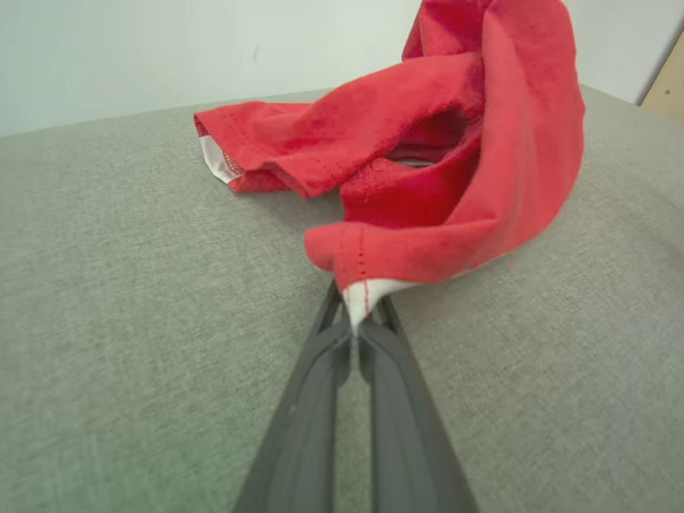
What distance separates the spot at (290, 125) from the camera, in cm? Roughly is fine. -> about 17 cm
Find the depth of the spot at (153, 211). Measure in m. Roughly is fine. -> about 0.17 m
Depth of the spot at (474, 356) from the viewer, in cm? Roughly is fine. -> about 13 cm
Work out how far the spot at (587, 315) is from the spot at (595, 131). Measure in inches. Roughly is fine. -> about 9 in
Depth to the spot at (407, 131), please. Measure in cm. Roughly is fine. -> about 16 cm
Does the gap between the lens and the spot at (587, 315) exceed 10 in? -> no
